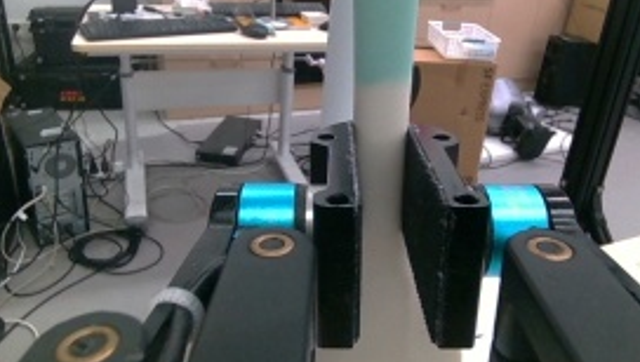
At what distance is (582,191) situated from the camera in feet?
4.340

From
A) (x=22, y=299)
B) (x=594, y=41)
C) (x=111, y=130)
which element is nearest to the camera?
(x=22, y=299)

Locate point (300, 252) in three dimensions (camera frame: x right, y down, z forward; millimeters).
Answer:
(-3, 10, 70)

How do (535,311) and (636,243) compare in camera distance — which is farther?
(636,243)

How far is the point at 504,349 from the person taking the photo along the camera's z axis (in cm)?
7.5

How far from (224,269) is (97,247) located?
1687mm

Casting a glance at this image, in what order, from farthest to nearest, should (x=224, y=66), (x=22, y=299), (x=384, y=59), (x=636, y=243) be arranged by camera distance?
1. (x=224, y=66)
2. (x=22, y=299)
3. (x=636, y=243)
4. (x=384, y=59)

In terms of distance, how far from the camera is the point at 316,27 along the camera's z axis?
5.439 ft

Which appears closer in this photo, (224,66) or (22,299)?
(22,299)

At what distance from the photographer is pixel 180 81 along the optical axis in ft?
6.077

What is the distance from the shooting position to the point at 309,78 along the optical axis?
2.521m

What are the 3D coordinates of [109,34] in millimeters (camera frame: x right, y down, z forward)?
(-567, -397, 1356)

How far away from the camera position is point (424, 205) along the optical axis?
84 mm

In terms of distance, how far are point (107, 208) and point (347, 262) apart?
1.865 metres

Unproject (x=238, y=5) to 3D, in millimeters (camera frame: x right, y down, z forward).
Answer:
(-287, -620, 1768)

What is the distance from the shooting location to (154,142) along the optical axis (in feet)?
7.484

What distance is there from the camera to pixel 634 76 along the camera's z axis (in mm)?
1216

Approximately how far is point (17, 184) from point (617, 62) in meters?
1.692

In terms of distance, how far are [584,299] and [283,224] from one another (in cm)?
4.4

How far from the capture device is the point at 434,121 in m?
1.876

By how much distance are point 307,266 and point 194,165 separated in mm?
2108

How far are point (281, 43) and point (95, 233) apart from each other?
33.41 inches
